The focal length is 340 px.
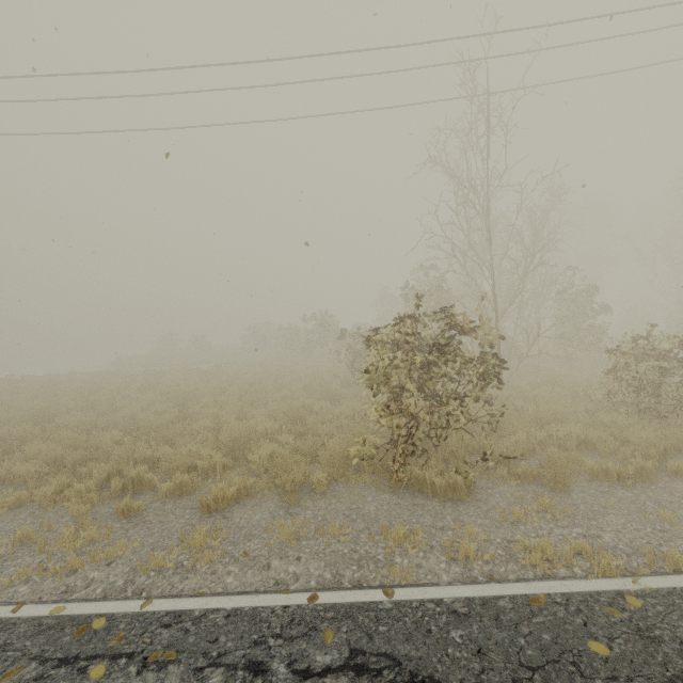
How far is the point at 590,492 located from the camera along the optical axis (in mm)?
5465

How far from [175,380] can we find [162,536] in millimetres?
14438

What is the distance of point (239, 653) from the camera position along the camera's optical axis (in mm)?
2941

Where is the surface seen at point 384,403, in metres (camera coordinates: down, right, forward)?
(1.03, 0.71, 5.61)

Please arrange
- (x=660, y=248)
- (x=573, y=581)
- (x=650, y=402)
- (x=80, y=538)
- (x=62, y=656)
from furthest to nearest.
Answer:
1. (x=660, y=248)
2. (x=650, y=402)
3. (x=80, y=538)
4. (x=573, y=581)
5. (x=62, y=656)

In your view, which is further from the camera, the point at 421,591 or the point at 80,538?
the point at 80,538

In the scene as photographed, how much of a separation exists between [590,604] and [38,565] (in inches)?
255

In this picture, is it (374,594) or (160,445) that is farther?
(160,445)

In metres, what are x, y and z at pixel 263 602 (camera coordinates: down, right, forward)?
(2.68, -0.81, 3.51)

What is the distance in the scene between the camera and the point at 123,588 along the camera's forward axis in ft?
13.0

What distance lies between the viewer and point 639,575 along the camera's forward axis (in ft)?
11.8

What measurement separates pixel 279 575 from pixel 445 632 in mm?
1952

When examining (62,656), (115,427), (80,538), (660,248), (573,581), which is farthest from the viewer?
(660,248)

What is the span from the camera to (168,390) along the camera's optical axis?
48.4 feet

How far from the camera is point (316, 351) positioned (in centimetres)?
2672

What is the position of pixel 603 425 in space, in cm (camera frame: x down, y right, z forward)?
(194, 608, 792)

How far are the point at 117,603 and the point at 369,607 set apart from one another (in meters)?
2.66

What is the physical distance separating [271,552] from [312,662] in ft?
5.95

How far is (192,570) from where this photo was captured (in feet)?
13.9

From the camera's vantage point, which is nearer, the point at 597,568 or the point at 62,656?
the point at 62,656

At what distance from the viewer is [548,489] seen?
5637mm

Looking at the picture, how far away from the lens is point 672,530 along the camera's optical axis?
4.45 metres
